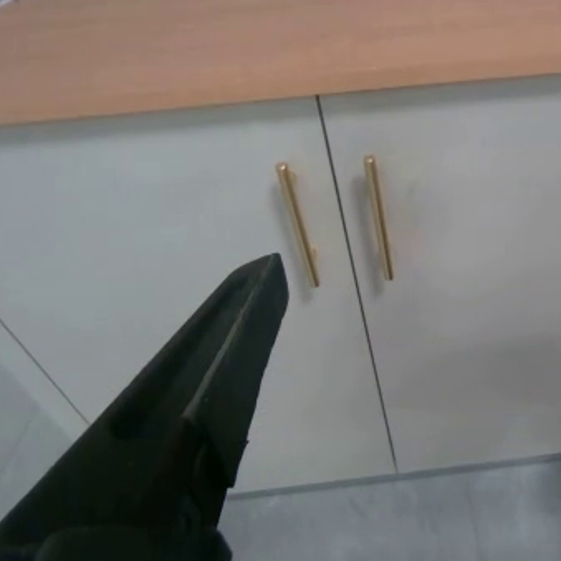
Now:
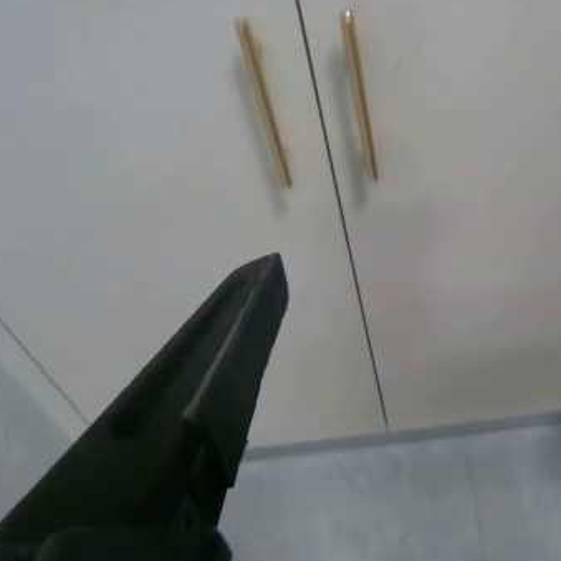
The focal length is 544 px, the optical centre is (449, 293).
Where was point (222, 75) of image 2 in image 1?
[262, 201]
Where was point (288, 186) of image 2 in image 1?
[316, 285]
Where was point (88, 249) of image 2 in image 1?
[139, 334]
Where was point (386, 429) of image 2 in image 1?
[395, 471]
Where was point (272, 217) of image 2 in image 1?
[299, 304]
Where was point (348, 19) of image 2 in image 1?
[370, 161]
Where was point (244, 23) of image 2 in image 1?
[284, 168]
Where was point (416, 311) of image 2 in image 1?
[423, 375]
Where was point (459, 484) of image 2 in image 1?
[461, 517]
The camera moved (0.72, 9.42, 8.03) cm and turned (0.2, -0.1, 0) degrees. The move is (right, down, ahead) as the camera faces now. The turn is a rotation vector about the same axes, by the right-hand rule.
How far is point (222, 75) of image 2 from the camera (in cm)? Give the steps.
Match in image 1: (262, 201)
Lens distortion: small
With the camera's turn undone = (262, 201) rotated by (-0.2, 0.1, 0) degrees = (263, 203)
Disparity in y = 203 - 75 = 128 px
Pixels from centre = 203 - 293 = -90 px
Depth = (focal length · move down - pixels from centre · move ahead) / disparity = (544 · 9.42 - (-90) · 8.03) / 128 = (5124.48 - (-722.7)) / 128 = 5847.18 / 128 = 45.7 cm
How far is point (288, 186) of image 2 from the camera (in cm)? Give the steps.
Match in image 1: (316, 285)
Lens distortion: small
With the camera's turn undone = (316, 285) rotated by (-0.2, 0.1, 0) degrees = (317, 287)
Disparity in y = 287 - 186 = 101 px
Pixels from centre = 287 - 293 = -6 px
Depth = (focal length · move down - pixels from centre · move ahead) / disparity = (544 · 9.42 - (-6) · 8.03) / 101 = (5124.48 - (-48.18)) / 101 = 5172.66 / 101 = 51.2 cm
